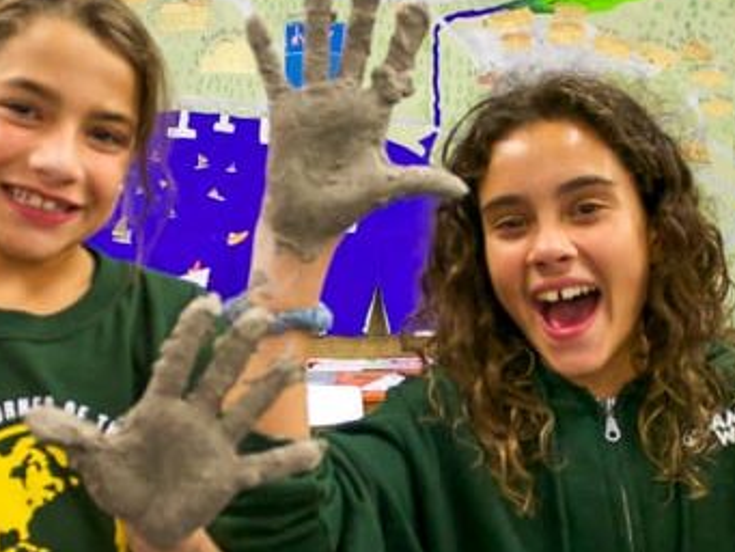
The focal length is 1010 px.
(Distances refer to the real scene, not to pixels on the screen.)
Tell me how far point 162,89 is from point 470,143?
402mm

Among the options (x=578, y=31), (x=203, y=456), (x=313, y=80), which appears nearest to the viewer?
(x=203, y=456)

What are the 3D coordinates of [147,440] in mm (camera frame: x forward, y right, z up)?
(853, -188, -141)

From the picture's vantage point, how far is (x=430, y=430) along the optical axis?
4.22 feet

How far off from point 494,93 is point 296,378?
2.05 feet

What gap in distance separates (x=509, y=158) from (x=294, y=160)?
348 mm

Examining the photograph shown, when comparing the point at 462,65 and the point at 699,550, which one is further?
the point at 462,65

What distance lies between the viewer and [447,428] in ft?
4.21

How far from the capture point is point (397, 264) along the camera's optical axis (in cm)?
364

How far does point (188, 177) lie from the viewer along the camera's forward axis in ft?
11.7

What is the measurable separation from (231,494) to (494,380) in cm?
52

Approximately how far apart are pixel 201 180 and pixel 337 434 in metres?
2.41

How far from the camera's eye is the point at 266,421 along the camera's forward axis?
1.07 m

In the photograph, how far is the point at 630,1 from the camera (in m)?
3.62

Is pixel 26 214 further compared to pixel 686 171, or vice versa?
pixel 686 171

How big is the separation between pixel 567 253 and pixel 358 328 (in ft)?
8.04

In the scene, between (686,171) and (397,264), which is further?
(397,264)

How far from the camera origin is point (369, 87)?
1.04 metres

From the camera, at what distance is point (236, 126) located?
3574 millimetres

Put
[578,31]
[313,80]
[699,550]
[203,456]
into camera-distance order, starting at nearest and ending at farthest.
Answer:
[203,456] < [313,80] < [699,550] < [578,31]

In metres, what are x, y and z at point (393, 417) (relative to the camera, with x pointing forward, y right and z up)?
(1.29, 0.03, -0.18)

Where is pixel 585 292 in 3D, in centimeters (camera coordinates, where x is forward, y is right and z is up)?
(128, 27, -2)

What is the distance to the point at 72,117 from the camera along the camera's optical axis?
1.10 m
